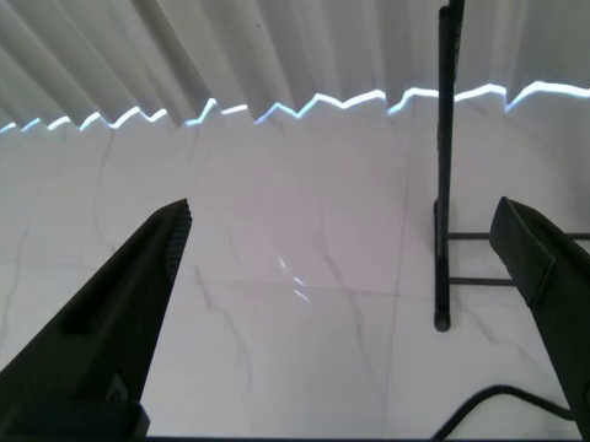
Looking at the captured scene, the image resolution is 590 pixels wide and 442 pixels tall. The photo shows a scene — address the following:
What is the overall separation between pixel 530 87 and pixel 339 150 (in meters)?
0.66

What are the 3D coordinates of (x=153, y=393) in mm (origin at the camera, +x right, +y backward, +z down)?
(-391, -1107, 478)

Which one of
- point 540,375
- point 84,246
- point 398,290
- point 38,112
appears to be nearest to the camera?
point 540,375

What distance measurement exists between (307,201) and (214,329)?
1.631 ft

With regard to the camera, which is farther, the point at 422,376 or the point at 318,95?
the point at 318,95

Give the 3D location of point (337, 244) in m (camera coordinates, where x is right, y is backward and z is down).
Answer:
(0.131, -1.216, 0.073)

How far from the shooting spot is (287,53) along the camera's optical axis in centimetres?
135.9

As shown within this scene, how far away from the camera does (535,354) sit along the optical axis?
3.024ft

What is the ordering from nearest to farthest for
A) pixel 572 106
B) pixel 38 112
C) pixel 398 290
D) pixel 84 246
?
pixel 398 290
pixel 572 106
pixel 84 246
pixel 38 112

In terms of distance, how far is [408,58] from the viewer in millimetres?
1314

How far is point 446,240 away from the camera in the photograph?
39.56 inches

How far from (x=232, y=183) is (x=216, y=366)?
64.1 centimetres

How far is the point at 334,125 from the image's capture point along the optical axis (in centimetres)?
146.6

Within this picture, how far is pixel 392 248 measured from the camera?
3.804 feet

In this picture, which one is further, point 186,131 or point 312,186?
point 186,131

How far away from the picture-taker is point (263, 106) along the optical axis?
5.132ft

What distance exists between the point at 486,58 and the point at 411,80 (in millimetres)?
247

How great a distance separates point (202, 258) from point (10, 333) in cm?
69.4

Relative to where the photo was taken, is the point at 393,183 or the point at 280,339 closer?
the point at 280,339

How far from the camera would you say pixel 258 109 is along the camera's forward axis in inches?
61.73

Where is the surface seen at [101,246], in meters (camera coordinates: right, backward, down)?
(-0.695, -1.453, 0.091)

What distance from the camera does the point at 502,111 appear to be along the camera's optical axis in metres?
1.30

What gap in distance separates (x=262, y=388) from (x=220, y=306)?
11.03 inches
